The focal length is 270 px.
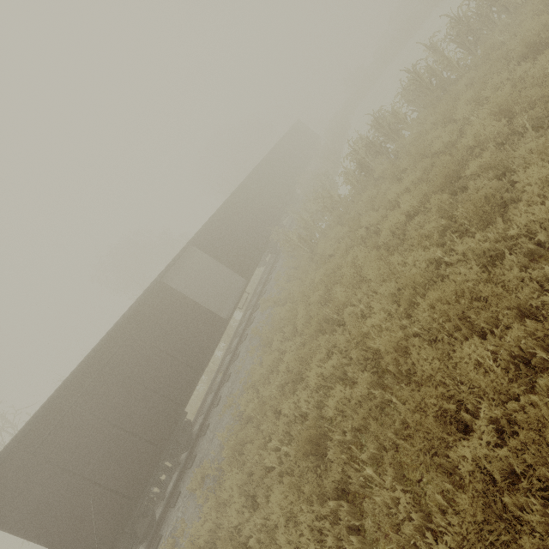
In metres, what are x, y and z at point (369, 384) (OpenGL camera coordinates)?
(1.68, -1.95, -4.86)

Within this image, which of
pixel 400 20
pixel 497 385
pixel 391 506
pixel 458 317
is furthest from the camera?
pixel 400 20

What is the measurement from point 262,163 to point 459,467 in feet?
74.5

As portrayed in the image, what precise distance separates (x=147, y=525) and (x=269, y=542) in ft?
17.3

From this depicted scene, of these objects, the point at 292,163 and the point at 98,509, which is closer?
the point at 98,509

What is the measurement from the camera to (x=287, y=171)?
24.0 metres

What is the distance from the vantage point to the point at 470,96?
7.45 meters

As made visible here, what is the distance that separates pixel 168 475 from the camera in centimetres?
878

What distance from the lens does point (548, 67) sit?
5.52m

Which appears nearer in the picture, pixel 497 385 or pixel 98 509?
pixel 497 385

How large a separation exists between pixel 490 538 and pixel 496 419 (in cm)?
109

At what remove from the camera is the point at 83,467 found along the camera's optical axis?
7480 mm

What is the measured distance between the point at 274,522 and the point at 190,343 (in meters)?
7.14

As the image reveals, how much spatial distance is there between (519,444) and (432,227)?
4.21m

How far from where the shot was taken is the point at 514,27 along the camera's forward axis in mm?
7730

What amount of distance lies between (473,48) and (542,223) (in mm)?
10402

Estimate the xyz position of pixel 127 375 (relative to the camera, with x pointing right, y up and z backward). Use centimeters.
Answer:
(-494, -339, -922)

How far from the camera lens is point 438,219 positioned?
18.5 ft

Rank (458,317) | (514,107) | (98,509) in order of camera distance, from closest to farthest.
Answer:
(458,317), (514,107), (98,509)

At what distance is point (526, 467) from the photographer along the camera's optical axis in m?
2.59

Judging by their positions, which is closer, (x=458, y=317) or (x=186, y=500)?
(x=458, y=317)
